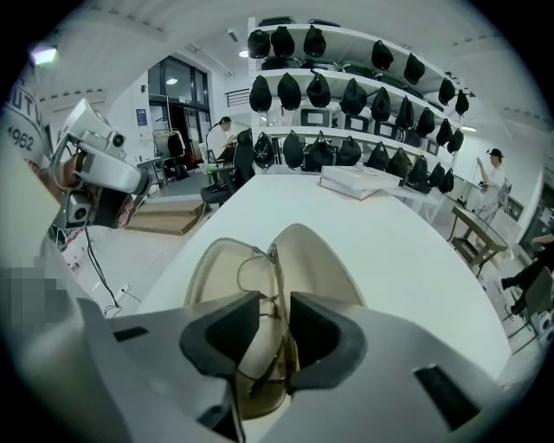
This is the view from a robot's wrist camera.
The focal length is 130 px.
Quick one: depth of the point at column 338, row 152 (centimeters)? About 79.7 centimeters
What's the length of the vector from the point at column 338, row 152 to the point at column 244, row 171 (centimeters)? About 95.2 centimeters
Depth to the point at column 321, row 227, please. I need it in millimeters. About 250 millimeters
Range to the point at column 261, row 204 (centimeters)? About 34.4 centimeters
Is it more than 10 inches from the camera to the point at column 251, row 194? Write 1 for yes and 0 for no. 1
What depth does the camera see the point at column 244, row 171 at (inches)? About 52.4 inches
